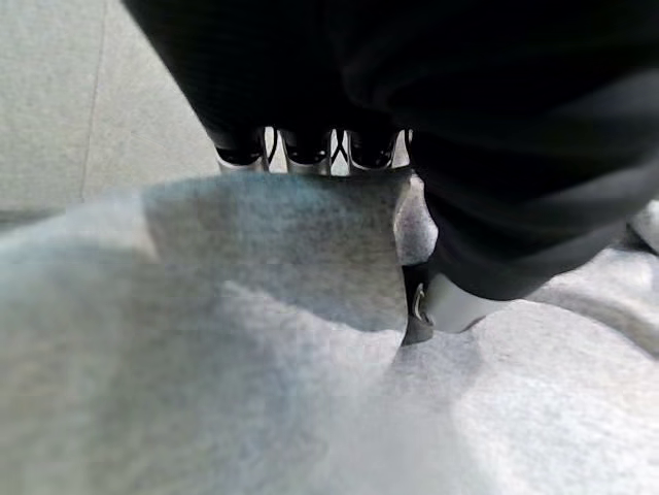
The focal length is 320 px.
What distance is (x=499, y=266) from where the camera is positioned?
0.255ft

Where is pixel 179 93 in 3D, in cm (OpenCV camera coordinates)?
(-8.5, -9.4, 17.6)

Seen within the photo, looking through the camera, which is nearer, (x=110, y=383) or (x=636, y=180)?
(x=636, y=180)

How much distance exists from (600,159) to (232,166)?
0.328 ft

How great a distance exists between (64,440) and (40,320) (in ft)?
0.113

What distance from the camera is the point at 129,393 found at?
0.316ft

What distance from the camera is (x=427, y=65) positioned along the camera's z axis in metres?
0.049

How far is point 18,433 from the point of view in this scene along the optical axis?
0.083m

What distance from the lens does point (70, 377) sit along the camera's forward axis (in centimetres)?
9.1

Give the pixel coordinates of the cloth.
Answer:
(257,340)

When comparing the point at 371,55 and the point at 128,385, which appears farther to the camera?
the point at 128,385

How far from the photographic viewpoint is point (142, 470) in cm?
9.3

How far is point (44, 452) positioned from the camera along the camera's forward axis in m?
0.084

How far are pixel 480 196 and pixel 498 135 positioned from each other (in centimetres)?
1.4

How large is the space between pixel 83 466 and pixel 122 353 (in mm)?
30

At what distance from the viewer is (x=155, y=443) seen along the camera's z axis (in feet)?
0.314

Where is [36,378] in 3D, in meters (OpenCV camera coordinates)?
(-0.082, 0.031, 0.088)

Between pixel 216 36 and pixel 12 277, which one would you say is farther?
pixel 12 277
